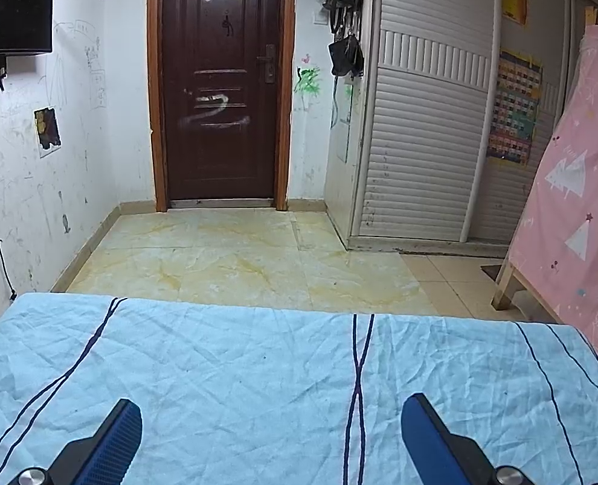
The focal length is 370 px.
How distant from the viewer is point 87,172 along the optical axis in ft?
6.059

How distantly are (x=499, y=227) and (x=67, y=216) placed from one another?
251.1 centimetres

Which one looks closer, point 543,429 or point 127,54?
point 543,429

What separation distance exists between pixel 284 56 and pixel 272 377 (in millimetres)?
2282

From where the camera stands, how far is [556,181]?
1.307 meters

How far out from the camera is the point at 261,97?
2288 millimetres

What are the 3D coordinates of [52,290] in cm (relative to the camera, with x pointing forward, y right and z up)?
(140.9, -111.7, -17.8)

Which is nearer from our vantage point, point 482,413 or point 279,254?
point 482,413

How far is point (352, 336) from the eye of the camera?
27.8 cm

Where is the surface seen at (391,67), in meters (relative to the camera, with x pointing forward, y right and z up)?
(1.666, 0.462, 0.881)

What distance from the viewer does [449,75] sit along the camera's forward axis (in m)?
1.700

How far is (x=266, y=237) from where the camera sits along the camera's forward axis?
2.149 meters

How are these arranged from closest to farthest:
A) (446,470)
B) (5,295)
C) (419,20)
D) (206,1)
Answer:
(446,470)
(5,295)
(419,20)
(206,1)

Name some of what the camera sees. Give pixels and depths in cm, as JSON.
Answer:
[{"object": "tiled floor", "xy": [243, 262], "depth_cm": 187.4}, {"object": "wrinkled light-blue cloth", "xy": [255, 437], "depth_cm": 19.0}, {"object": "dark brown door", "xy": [221, 69], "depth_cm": 217.6}]

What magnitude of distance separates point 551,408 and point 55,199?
6.128ft

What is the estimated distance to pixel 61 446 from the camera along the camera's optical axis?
0.159 meters

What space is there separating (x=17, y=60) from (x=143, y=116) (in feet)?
3.776

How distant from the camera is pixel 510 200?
2097mm
